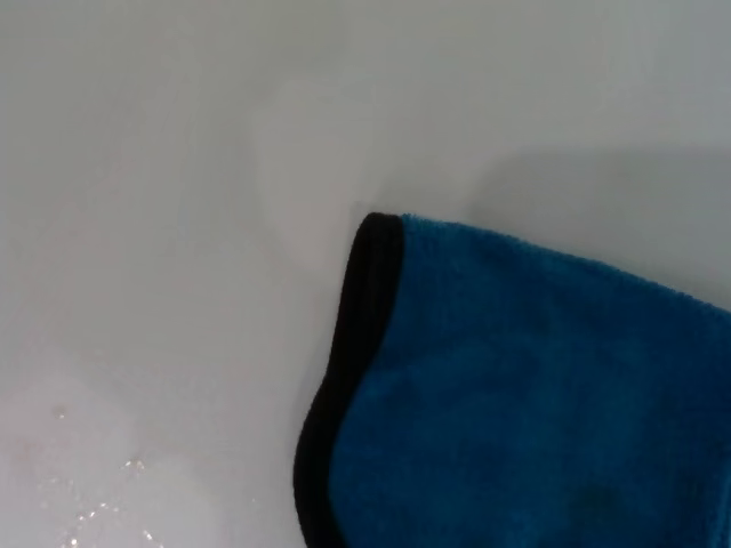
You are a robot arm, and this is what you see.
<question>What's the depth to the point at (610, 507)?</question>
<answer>201 mm.</answer>
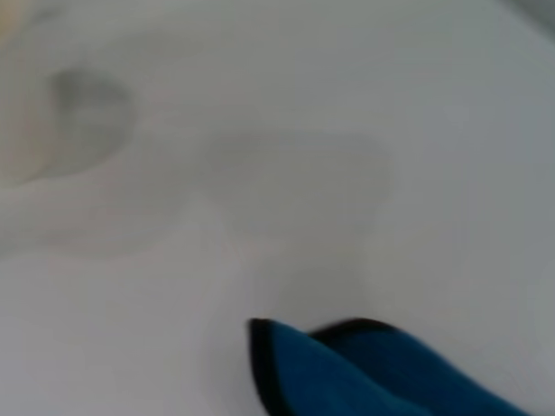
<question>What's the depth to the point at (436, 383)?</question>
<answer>238 mm.</answer>
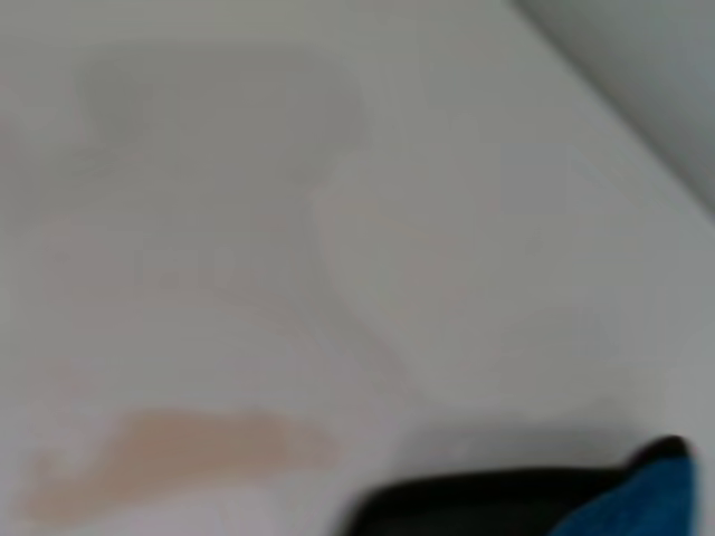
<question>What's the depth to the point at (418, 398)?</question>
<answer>255 mm.</answer>
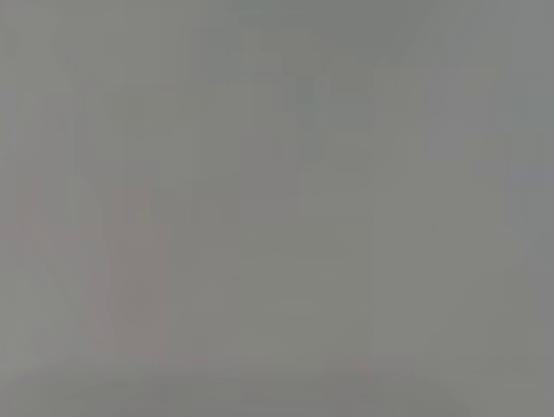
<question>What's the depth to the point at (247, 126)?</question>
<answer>347 mm.</answer>
